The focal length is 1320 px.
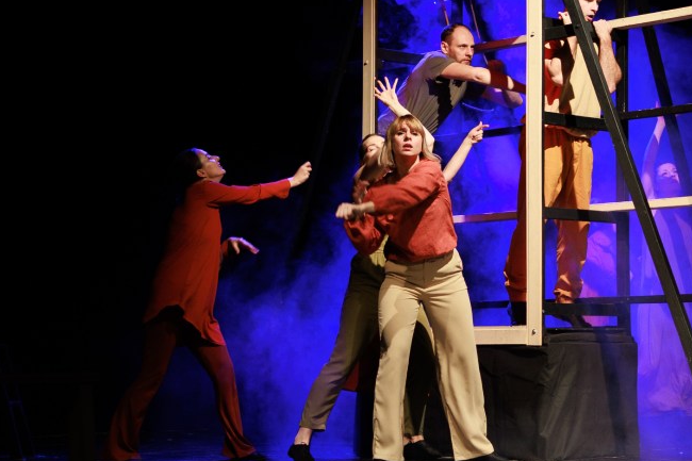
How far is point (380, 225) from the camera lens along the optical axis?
6602 mm

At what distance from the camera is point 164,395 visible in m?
10.0

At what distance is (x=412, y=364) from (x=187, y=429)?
3.25 meters

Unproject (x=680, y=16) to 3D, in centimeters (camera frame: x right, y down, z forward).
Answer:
(162, -104, 631)

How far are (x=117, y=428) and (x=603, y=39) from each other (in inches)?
128

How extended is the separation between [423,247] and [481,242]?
2063mm

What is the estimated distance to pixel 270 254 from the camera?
385 inches

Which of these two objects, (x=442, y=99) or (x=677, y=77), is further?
(x=677, y=77)

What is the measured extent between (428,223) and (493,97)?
4.29 feet

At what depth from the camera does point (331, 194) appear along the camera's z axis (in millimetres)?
8772

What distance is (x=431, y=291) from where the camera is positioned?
644cm

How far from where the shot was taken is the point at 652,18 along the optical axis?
6504 millimetres

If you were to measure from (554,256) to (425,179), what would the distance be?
1.49 m

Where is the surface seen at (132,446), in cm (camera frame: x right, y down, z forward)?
(-111, 112, 700)

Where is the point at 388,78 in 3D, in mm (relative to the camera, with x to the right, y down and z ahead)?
(253, -918, 7955)

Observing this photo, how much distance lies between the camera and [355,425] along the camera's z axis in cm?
751

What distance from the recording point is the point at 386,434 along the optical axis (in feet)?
21.1

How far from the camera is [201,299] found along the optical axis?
698cm

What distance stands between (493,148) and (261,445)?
2307 mm

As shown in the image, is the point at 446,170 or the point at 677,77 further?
the point at 677,77
